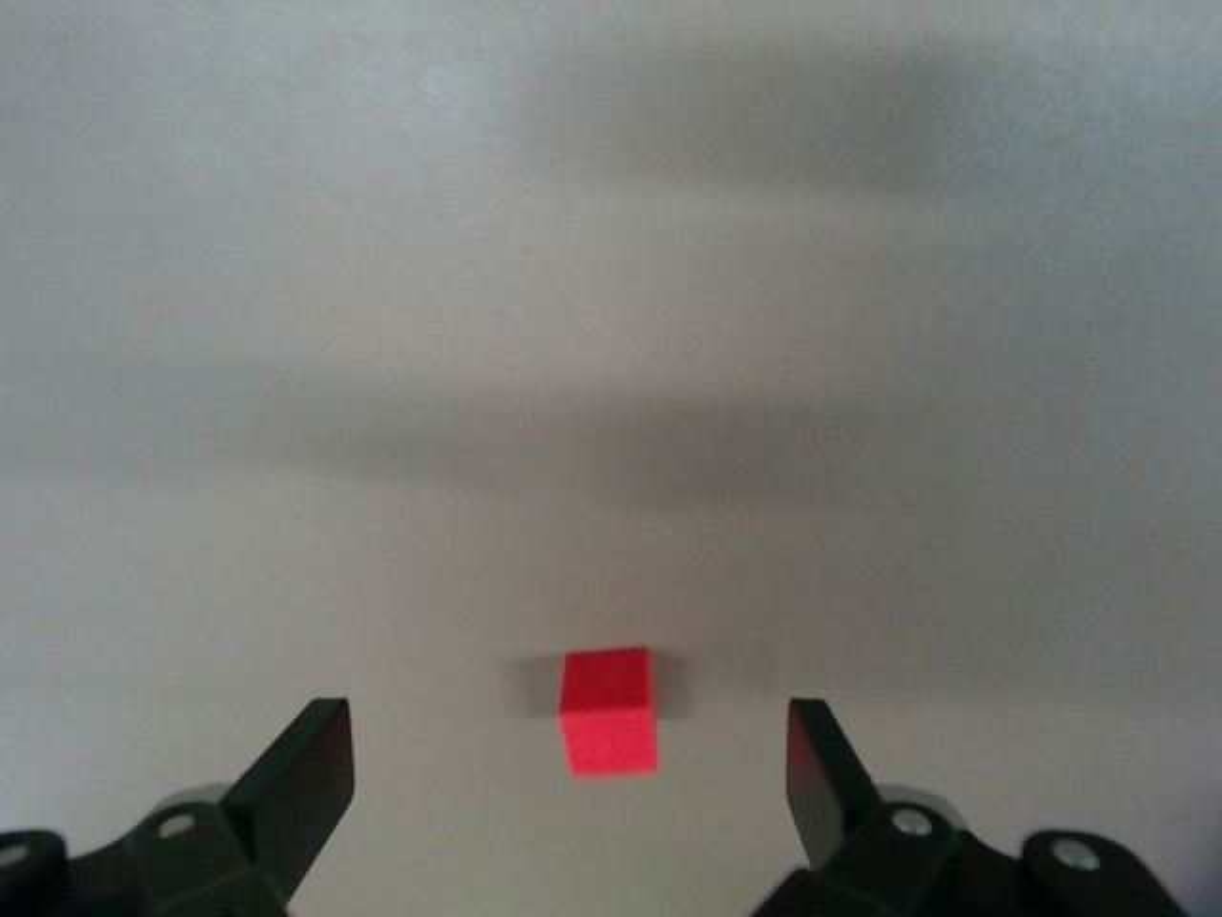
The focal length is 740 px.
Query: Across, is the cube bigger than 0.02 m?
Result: Yes
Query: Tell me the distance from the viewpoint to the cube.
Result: About 0.271 m.
